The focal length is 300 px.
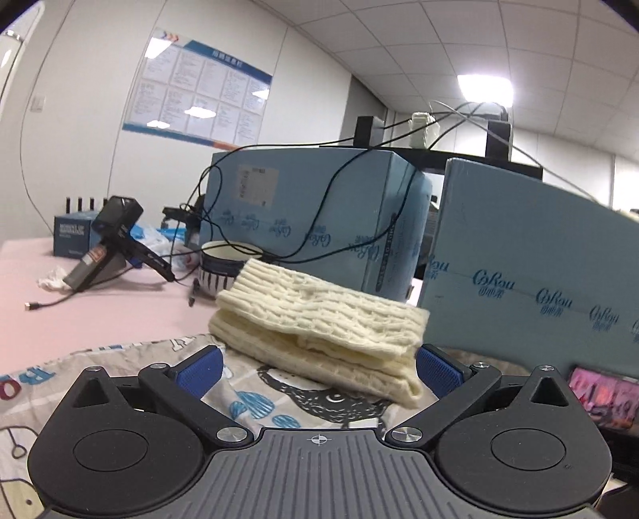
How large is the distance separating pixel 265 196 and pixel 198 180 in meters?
1.786

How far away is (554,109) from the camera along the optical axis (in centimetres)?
213.9

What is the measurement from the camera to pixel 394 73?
9.137 feet

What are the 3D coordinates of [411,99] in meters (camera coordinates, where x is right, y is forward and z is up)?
(1.195, 3.360, 2.327)

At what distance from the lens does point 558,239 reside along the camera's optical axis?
0.274 meters

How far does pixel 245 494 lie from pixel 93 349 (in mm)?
282

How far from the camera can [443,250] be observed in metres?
0.338

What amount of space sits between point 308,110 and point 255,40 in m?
0.950

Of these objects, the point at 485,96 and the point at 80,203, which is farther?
the point at 485,96

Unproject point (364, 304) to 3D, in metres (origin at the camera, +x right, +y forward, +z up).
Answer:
(0.046, 0.326, -0.033)

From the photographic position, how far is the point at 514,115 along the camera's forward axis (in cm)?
273.0

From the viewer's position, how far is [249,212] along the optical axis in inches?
22.14

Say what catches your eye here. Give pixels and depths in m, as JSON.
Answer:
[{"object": "cream knitted garment", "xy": [320, 327], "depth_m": 0.288}, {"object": "striped cup", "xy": [224, 268], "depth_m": 0.459}, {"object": "printed cartoon cloth", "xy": [280, 399], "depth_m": 0.250}, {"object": "pink table", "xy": [100, 319], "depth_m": 0.311}, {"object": "small box", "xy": [76, 236], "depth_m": 0.497}]

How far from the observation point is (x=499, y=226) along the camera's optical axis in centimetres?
30.6

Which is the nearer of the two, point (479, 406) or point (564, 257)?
point (479, 406)

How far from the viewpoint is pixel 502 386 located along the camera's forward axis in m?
0.081

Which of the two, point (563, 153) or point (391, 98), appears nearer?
point (563, 153)

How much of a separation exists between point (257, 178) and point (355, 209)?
234 millimetres
